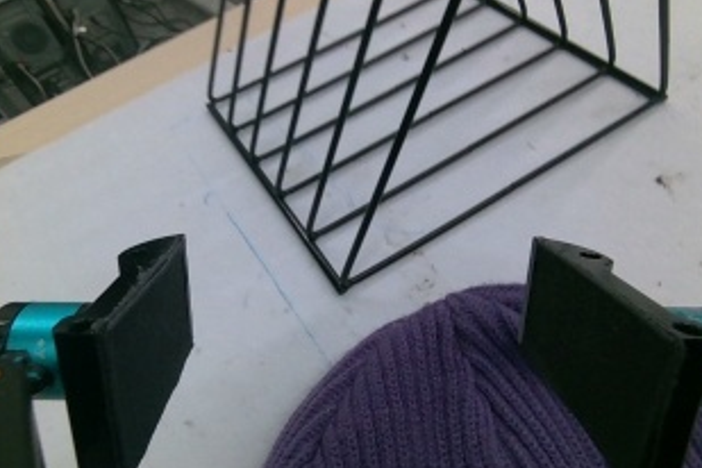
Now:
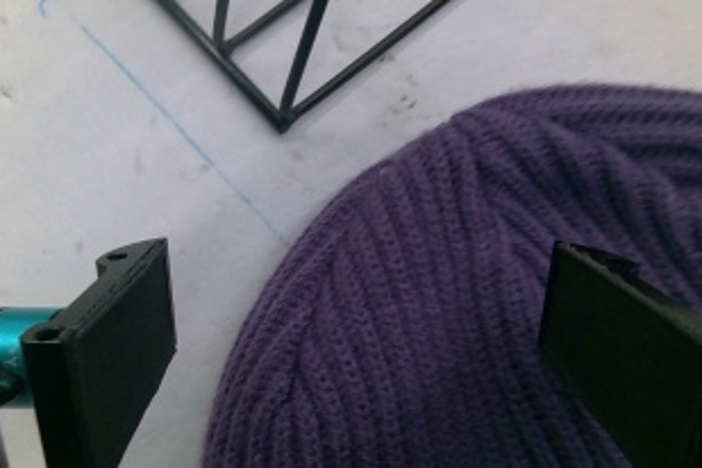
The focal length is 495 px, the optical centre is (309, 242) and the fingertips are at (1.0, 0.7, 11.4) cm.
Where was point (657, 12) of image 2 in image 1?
[615, 239]
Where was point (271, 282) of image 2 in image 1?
[315, 388]
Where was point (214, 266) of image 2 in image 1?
[282, 377]
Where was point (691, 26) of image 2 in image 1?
[640, 252]
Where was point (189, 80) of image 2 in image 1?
[287, 253]
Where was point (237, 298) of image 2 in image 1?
[292, 400]
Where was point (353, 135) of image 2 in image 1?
[388, 301]
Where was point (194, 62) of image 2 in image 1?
[292, 242]
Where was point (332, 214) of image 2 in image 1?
[360, 348]
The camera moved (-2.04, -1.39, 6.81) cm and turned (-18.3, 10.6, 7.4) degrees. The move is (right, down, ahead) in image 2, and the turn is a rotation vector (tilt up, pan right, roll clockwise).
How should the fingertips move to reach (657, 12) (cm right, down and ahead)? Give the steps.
Same point in image 1: (615, 239)
Lens distortion: small
With the camera's turn undone = (615, 239) rotated by (18.3, -10.6, -7.4) degrees = (502, 49)
Parallax in x = 502 - 657 = -155 px
Pixels from centre = 502 - 309 = 193 px
Depth = (focal length * move right - pixels from centre * move ahead) / parallax = (495 * (-2.04) - 193 * 6.81) / (-155) = (-1009.8 - 1314.33) / (-155) = -2324.13 / (-155) = 15.0 cm
Right of the camera: about 10.7 cm
Down from the camera: about -7.1 cm
From the fingertips = (right, down, depth) - fingertips = (10.7, -7.1, 15.0) - (1.0, 0.7, 11.4) = (9.7, -7.8, 3.6) cm
Would the fingertips close on that exact spot? no
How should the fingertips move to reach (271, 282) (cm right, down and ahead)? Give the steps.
Same point in image 1: (315, 388)
Lens distortion: small
With the camera's turn undone = (315, 388) rotated by (18.3, -10.6, -7.4) degrees = (232, 231)
Parallax in y = 231 - 282 = -51 px
Pixels from centre = 231 - 242 = -11 px
Depth = (focal length * move down - pixels from centre * move ahead) / parallax = (495 * (-1.39) - (-11) * 6.81) / (-51) = (-688.05 - (-74.91)) / (-51) = -613.14 / (-51) = 12.0 cm
Right of the camera = (x - centre x) * depth / focal length = (271 - 309) * 12.0 / 495 = -0.9 cm
Down from the camera = (y - centre y) * depth / focal length = (282 - 242) * 12.0 / 495 = 1.0 cm
From the fingertips = (right, down, depth) - fingertips = (-0.9, 1.0, 12.0) - (1.0, 0.7, 11.4) = (-1.9, 0.3, 0.6) cm
Would the fingertips close on that exact spot? maybe
